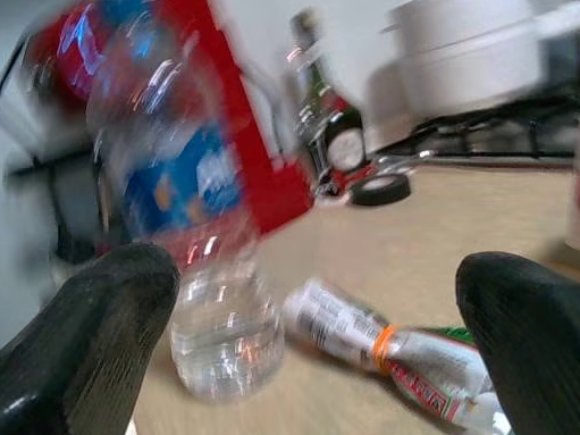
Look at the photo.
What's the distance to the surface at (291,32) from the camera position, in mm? I'd say 704 millimetres.
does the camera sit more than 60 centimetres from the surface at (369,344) no
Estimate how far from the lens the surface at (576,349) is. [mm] Estimated at 65 millimetres.
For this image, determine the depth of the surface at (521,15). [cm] Depth: 60 centimetres.
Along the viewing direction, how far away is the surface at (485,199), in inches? That's 17 inches.
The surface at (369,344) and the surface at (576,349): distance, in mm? About 170 millimetres, straight-line.
